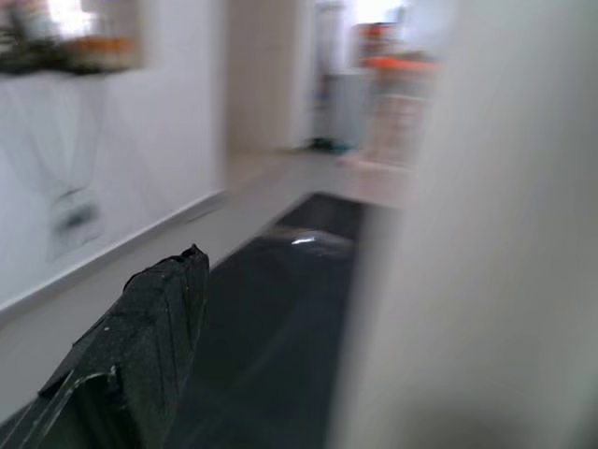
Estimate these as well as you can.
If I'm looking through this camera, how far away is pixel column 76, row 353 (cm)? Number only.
7.0
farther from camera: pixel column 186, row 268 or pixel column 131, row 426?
pixel column 186, row 268
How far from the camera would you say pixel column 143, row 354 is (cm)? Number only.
6.7
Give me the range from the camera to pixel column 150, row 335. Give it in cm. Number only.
7.0
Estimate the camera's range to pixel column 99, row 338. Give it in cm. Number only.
7.2
